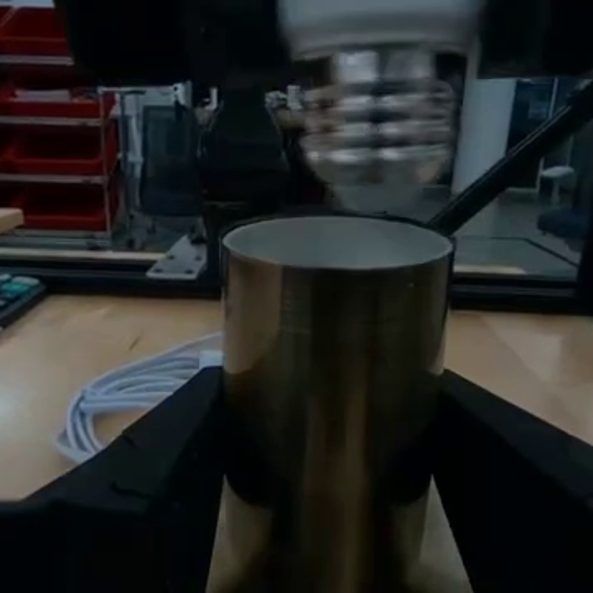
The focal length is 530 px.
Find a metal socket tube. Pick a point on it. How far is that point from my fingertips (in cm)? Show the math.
Where the fingertips would meet: pixel (331, 393), depth ≈ 11.0 cm
Metal socket tube: pixel (338, 279), depth ≈ 7.5 cm
Forward = object depth - fingertip depth = 7.5 - 11.0 = -3.5 cm
Right of the fingertips ≈ -0.2 cm
Down from the fingertips ≈ -2.2 cm
Straight-line distance = √(forward² + right² + down²) = √((-3.5)² + (-0.2)² + (-2.2)²) = 4.1 cm
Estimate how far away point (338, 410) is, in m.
0.081
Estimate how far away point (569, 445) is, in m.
0.072
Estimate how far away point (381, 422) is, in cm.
8.3
